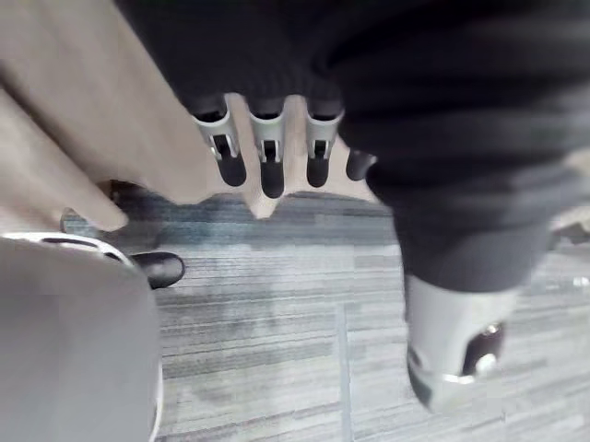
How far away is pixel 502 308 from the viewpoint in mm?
75

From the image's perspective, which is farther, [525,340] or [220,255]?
[525,340]

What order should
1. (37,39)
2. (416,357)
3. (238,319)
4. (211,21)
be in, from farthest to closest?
(238,319), (37,39), (416,357), (211,21)

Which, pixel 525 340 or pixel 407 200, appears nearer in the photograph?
pixel 407 200

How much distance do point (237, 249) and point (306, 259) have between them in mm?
159

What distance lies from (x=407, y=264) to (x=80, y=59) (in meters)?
0.177

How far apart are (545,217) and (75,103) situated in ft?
0.678

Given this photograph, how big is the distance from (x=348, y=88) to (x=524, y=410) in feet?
3.895

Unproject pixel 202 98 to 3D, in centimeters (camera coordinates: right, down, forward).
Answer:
(-3.1, -4.0, 8.6)

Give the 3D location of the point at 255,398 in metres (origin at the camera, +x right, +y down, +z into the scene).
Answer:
(-0.097, 0.348, 0.572)

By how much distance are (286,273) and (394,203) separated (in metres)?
0.563

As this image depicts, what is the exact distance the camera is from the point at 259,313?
0.591m

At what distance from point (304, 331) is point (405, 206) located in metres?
0.596

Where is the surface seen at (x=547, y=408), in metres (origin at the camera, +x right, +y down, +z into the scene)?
(0.794, 0.583, 0.890)

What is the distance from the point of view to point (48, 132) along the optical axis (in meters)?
0.158

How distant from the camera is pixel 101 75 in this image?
0.142m

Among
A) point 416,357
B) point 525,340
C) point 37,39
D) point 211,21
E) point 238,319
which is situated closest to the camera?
point 211,21

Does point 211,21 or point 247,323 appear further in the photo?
point 247,323

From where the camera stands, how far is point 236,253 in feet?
1.962

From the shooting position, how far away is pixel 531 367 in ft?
2.911

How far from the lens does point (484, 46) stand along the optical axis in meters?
0.045

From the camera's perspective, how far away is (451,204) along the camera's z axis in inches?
2.47

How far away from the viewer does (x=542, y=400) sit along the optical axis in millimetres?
886
